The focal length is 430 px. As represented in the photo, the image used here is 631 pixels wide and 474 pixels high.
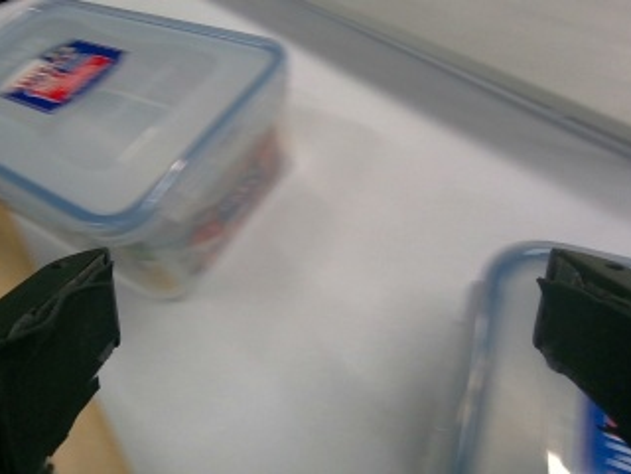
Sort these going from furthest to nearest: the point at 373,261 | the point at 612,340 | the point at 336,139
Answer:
1. the point at 336,139
2. the point at 373,261
3. the point at 612,340

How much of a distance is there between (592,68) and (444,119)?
0.084m

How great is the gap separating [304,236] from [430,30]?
17.4cm

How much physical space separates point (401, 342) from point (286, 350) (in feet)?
0.160

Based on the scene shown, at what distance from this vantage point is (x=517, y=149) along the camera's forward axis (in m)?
0.240

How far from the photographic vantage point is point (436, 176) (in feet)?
0.769

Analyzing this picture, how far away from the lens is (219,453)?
16.4cm

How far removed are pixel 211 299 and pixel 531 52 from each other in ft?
0.771

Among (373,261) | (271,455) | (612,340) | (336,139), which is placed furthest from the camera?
(336,139)

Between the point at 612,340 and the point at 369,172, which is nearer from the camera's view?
the point at 612,340

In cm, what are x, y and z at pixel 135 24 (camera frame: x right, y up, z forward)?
(-9.5, 11.2, 21.8)

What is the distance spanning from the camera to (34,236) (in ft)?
0.783

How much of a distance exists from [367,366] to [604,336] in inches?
4.51

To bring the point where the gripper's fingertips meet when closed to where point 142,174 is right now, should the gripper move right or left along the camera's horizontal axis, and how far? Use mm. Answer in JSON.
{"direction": "left", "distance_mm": 67}

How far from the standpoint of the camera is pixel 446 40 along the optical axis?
281mm

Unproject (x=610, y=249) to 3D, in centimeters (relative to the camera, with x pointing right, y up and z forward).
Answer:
(13.1, -0.6, 19.9)

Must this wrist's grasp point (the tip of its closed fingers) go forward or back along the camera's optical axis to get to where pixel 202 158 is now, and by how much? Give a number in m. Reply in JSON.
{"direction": "forward", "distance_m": 0.054}

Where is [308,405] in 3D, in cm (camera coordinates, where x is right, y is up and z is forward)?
(-0.3, -6.8, 17.2)

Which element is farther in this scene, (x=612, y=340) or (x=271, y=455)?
(x=271, y=455)

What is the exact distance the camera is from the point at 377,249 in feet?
0.694

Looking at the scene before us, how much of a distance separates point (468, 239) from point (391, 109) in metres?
0.103

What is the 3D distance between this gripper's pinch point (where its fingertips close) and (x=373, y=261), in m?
0.099

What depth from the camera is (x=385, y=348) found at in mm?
183

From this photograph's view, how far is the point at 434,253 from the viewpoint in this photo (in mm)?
207

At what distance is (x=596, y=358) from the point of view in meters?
0.076

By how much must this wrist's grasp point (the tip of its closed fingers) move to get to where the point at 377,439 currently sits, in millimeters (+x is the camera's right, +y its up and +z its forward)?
(22, -70, 50)
